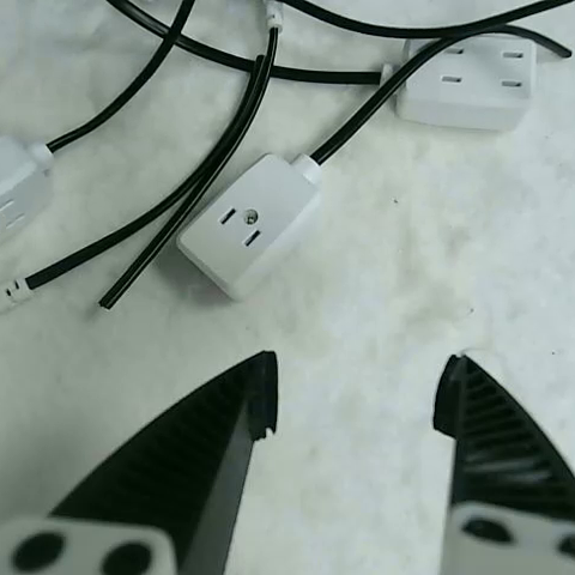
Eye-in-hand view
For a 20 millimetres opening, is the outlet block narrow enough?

No.

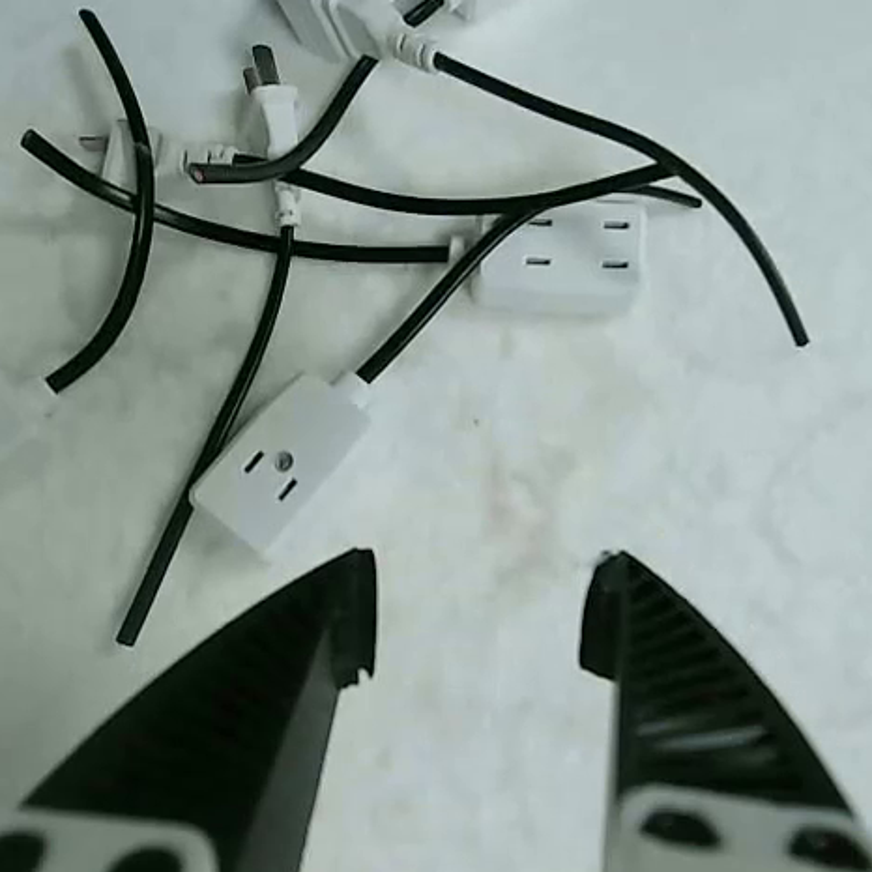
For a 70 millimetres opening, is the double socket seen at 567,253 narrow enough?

Yes.

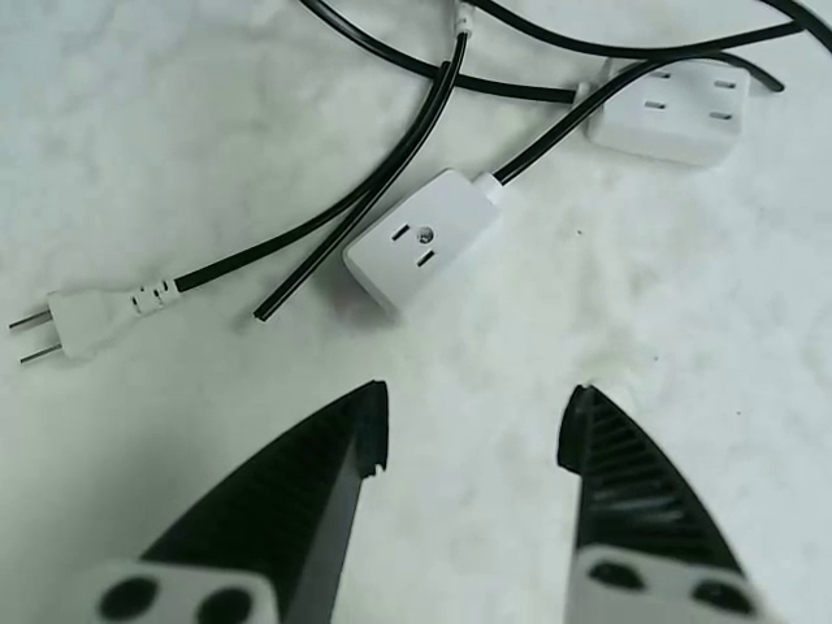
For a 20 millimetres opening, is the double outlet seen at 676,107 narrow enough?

No.

